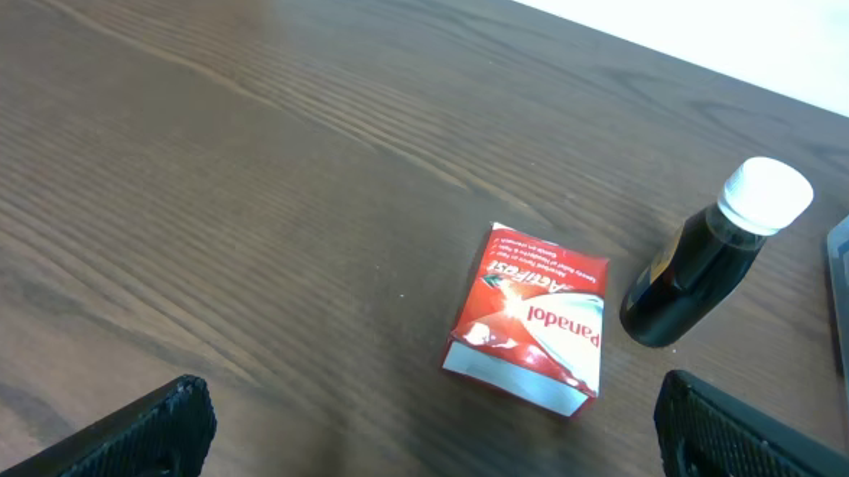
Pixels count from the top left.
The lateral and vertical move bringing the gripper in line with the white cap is 147mm right and 0mm up.
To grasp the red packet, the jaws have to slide right.
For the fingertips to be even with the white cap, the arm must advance 113mm.
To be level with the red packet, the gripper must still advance 107mm.
